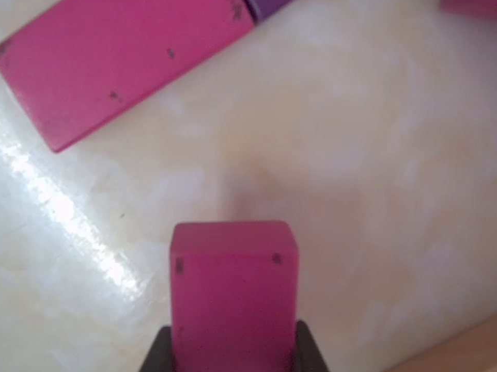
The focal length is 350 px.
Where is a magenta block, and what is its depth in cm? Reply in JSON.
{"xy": [234, 261], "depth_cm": 7.6}
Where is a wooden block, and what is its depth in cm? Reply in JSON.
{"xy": [158, 12], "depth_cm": 8.4}
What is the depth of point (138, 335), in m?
0.119
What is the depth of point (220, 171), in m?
0.107
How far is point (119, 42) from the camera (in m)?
0.086
